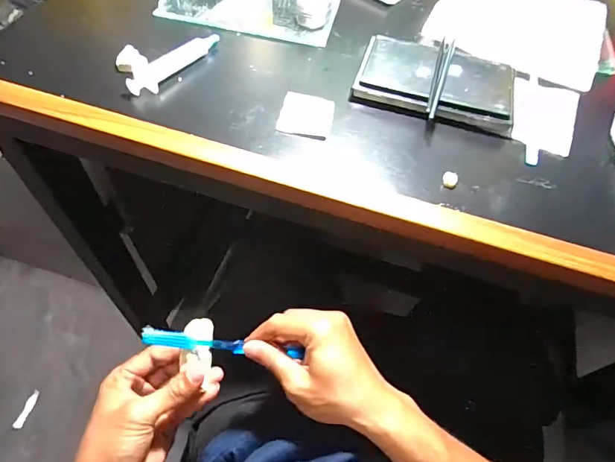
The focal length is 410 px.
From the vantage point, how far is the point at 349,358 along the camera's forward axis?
0.345 meters

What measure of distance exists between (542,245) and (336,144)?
0.622ft

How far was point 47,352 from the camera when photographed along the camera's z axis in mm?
1044

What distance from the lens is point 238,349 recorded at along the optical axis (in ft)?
1.236

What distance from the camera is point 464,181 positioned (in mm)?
359

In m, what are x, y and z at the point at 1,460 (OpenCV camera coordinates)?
(-0.682, 0.511, 0.925)

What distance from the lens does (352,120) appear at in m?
0.394

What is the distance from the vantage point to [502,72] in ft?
1.364

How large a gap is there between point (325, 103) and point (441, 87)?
11.0cm

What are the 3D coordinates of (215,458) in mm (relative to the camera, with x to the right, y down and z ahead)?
(-91, 224, 408)

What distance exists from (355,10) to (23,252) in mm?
1160

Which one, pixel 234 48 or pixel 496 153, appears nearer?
pixel 496 153

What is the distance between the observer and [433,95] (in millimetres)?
381

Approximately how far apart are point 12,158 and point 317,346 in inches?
16.09

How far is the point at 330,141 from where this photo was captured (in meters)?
0.380

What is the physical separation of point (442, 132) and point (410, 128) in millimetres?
31

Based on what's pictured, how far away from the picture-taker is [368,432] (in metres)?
0.331

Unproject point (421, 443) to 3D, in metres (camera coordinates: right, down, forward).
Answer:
(0.089, 0.166, 0.324)

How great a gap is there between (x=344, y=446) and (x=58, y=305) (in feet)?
3.206

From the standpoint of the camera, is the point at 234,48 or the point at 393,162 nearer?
the point at 393,162

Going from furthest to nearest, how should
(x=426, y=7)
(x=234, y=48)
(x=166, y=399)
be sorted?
(x=426, y=7) > (x=234, y=48) > (x=166, y=399)

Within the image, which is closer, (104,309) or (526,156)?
(526,156)

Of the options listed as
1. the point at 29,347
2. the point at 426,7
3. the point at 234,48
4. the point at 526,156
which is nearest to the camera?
the point at 526,156
